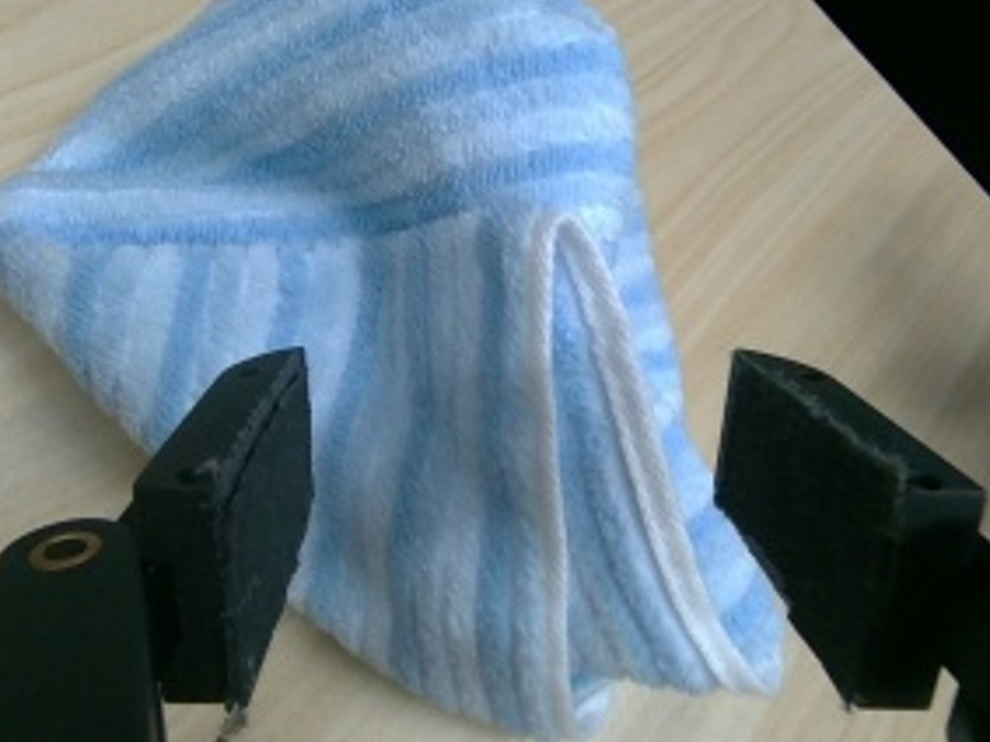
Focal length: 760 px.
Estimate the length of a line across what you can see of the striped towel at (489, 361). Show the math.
Real span ~ 19.0 cm
Opposite edges: (182, 31), (781, 674)
Apparent span = sqrt((781 - 182)**2 + (674 - 31)**2) = 879 px
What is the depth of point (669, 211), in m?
0.27
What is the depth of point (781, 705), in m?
0.20
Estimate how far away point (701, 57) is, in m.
0.31
